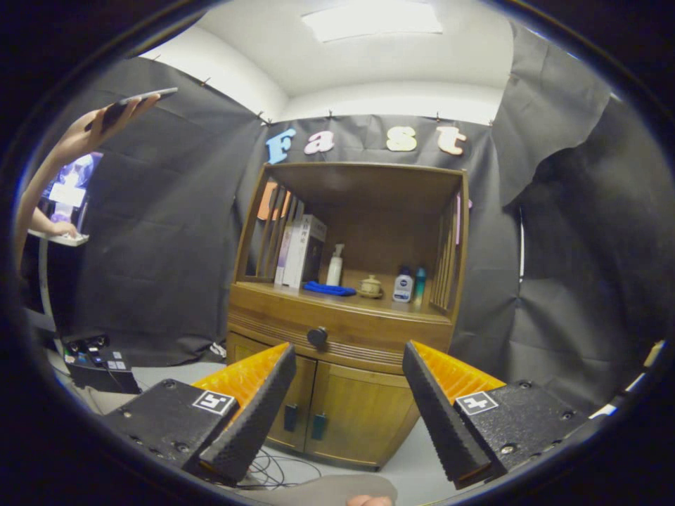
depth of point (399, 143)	120.5 centimeters
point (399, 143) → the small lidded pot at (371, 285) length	104.9 centimeters
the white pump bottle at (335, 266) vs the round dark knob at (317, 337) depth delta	37.2 centimeters
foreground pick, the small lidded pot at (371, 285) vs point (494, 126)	The small lidded pot at (371, 285)
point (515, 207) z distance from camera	87.8 centimeters
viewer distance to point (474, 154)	102.0 centimeters
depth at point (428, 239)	77.6 centimeters
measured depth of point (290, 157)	144.1 centimeters
